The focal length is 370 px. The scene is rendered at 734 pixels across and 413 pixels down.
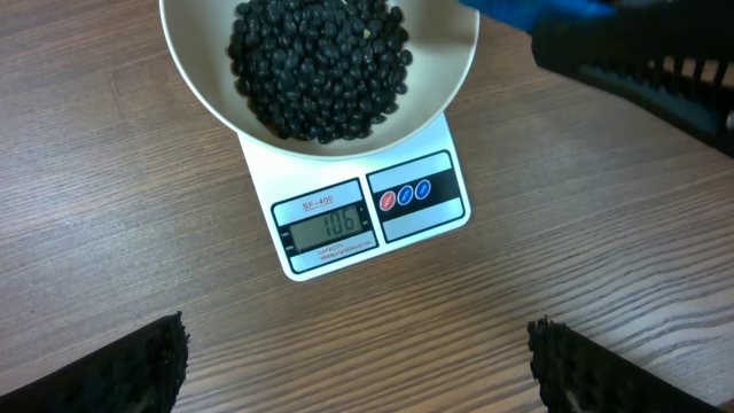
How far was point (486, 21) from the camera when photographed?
1.034 feet

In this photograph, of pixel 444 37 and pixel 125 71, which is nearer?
pixel 444 37

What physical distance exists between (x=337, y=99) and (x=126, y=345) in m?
0.20

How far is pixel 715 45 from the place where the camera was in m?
0.09

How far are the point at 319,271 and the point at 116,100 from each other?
0.20 metres

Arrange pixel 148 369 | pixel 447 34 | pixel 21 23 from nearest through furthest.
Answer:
pixel 148 369 < pixel 447 34 < pixel 21 23

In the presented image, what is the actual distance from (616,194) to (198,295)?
0.36 m

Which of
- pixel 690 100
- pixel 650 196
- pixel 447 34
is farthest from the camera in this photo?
pixel 650 196

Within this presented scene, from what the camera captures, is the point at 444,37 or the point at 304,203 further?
the point at 304,203

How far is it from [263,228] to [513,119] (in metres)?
0.23

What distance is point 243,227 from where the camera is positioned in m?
0.29

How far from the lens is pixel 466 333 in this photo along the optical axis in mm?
312

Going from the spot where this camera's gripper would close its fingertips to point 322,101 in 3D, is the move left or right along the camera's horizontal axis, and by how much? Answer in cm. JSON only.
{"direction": "left", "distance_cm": 2.9}

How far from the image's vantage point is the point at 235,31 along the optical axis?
9.62 inches

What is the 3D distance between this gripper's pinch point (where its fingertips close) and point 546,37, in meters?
0.11

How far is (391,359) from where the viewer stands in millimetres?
304

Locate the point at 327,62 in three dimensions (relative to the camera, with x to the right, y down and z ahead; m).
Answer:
(-0.027, -0.094, 0.241)

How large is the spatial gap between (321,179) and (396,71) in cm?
9.2

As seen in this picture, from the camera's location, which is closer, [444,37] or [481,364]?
[444,37]

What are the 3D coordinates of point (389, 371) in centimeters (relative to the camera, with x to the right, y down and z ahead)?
(1.7, 13.4, 30.4)

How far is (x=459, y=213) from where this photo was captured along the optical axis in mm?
293

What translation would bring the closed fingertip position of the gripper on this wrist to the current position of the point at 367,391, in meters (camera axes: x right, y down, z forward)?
(0.000, 0.116, 0.206)

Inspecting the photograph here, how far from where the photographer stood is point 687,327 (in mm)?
339

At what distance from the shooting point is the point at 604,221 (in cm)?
32.9

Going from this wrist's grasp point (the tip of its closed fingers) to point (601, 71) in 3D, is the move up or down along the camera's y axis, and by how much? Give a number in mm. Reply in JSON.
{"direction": "up", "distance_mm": 80}

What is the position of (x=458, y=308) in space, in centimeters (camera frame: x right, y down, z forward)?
(7.5, 8.4, 31.1)

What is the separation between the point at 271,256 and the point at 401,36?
189 millimetres
